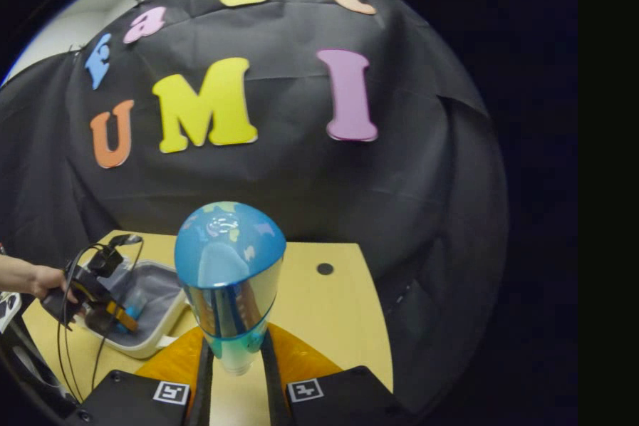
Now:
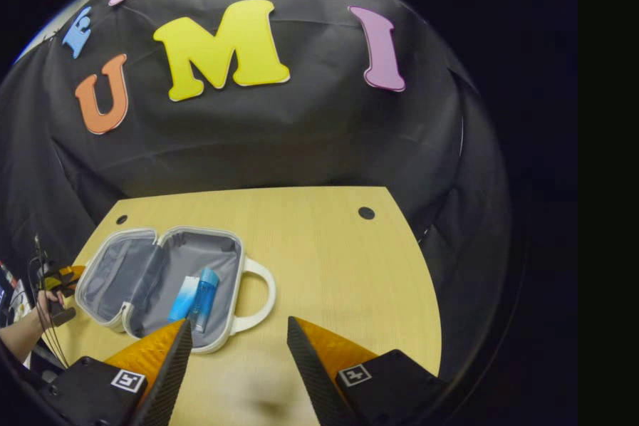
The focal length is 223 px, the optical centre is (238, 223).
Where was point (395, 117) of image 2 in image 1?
[365, 169]
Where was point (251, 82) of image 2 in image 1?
[224, 142]
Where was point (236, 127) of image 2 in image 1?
[212, 180]
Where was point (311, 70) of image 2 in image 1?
[276, 129]
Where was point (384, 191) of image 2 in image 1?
[353, 248]
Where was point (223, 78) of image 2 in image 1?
[202, 136]
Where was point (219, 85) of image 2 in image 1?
[198, 143]
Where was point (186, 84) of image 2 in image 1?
[174, 139]
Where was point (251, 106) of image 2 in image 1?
[223, 163]
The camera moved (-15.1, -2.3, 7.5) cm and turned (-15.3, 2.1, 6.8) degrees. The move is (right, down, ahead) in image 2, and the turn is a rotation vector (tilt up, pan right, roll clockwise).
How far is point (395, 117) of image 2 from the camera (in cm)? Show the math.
Match in image 1: (365, 169)
Lens distortion: too large to triangulate
Estimated depth: about 50.0 cm
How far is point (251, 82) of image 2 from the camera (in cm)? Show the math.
Match in image 1: (224, 142)
Lens distortion: too large to triangulate
Estimated depth: about 52.4 cm
